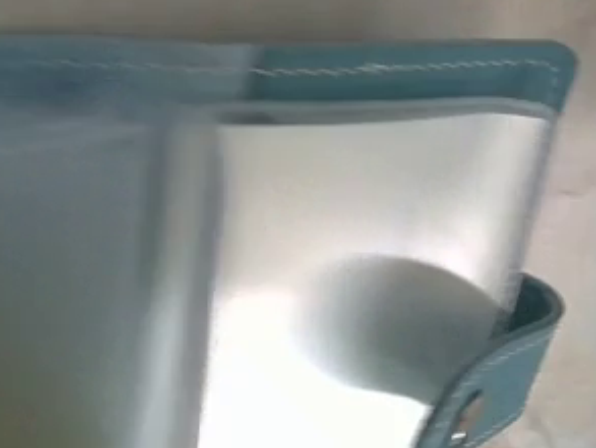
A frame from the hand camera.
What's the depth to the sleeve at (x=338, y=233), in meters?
0.106 meters.
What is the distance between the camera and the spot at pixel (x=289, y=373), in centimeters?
11.2 centimeters.
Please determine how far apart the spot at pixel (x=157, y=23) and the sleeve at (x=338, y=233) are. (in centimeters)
3.6 centimeters.
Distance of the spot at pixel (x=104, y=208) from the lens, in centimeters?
8.5 centimeters.
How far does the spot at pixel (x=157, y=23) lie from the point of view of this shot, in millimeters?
91 millimeters.
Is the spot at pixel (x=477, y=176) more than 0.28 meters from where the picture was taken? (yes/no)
No.
